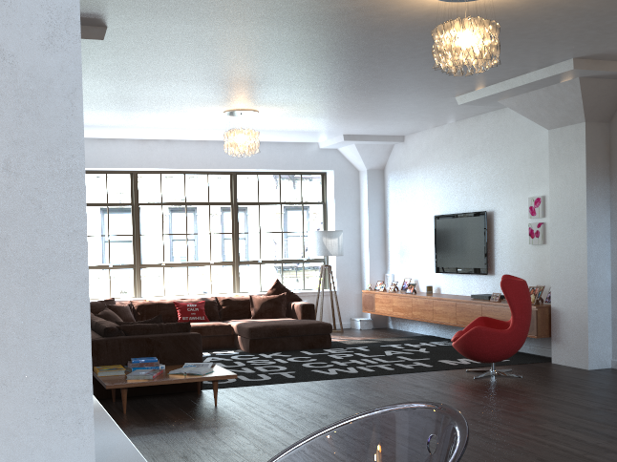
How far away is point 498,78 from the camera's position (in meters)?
8.68

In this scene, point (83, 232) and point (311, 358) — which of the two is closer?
point (83, 232)

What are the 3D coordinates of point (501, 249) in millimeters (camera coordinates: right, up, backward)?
(2420, -236, -10631)

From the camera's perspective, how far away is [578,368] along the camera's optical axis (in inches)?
345

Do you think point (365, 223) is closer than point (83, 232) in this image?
No

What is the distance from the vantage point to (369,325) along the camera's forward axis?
13.4 m

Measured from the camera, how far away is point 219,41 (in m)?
6.82

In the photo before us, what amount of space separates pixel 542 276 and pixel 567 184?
1355mm

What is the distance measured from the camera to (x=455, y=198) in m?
11.7

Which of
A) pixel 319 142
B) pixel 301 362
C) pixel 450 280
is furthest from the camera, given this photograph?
pixel 319 142

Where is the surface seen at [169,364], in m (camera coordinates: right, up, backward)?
(-1.29, -1.24, -7.81)

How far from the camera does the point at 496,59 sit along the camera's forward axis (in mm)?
5615

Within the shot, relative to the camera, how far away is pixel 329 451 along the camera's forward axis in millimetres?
1835

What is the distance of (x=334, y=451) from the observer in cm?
183

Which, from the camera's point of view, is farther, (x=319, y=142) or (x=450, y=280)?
(x=319, y=142)

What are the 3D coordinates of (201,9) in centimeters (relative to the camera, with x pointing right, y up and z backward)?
(-74, 152, -589)

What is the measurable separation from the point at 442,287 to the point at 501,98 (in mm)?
3479

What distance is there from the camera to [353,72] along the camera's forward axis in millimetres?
8148

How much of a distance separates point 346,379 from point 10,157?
22.8 feet

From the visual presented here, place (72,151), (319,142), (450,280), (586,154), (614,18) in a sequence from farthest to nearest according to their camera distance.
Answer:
(319,142) > (450,280) > (586,154) > (614,18) > (72,151)

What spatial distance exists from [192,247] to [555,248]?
5.99 m

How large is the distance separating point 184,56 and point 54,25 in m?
5.62

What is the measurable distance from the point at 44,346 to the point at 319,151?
1194cm
